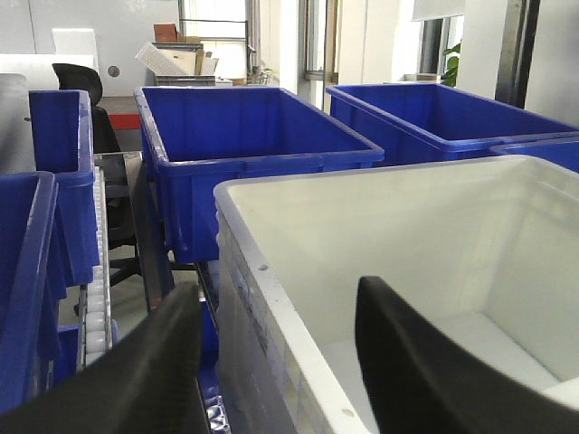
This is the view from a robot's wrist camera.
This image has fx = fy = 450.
How far is pixel x=456, y=358 from where the picture was taken? -> 8.0cm
Does pixel x=295, y=169 or pixel x=383, y=284 sit farther from the camera? -> pixel x=295, y=169
Camera-to-pixel x=106, y=349 range? -> 52.4cm
So is pixel x=488, y=76 further from the camera than 300cm, would you say? -> no
Find the real distance, not the image one, between pixel x=383, y=284 and pixel x=60, y=272. -> 50.8cm
Is pixel x=331, y=340 less than 70cm from the camera? -> yes
Could you check if pixel x=60, y=272 is closer to the camera than 100cm? -> yes
